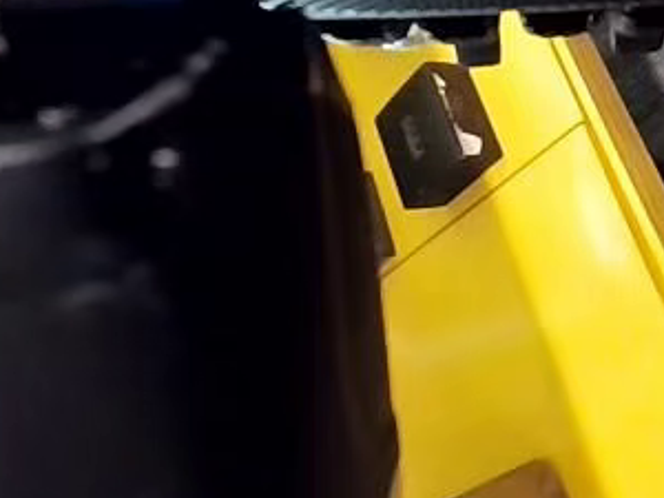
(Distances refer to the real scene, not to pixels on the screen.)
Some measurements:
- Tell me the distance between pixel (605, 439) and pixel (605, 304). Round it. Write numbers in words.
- Eleven centimetres.
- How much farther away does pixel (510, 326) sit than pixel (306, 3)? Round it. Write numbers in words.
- Fifty-five centimetres.
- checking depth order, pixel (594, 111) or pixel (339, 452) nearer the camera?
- Pixel (339, 452).
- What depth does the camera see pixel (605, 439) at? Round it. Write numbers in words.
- Fifty-four centimetres.
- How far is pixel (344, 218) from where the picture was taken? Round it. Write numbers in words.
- Five centimetres.
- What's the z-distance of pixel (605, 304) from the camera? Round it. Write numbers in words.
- Fifty-two centimetres.
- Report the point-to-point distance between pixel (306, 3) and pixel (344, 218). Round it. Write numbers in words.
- Two centimetres.
